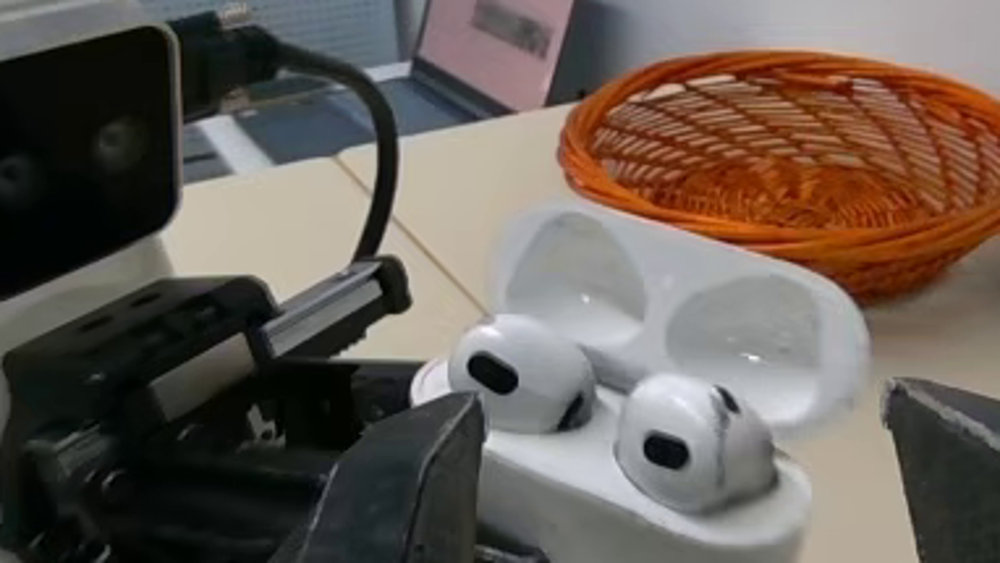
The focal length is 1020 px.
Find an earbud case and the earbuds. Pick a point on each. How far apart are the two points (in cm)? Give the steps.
Earbud case: at (655, 551), depth ≈ 13.0 cm
Earbuds: at (522, 373), depth ≈ 14.4 cm
Gap across the image ≈ 2.8 cm
Depth gap = 14.4 - 13.0 = 1.4 cm
Straight-line distance = √(gap across the image² + depth gap²) = √(2.8² + 1.4²) = 3.1 cm
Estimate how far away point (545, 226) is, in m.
0.157
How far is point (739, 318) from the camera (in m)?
0.150
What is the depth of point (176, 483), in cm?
16.5
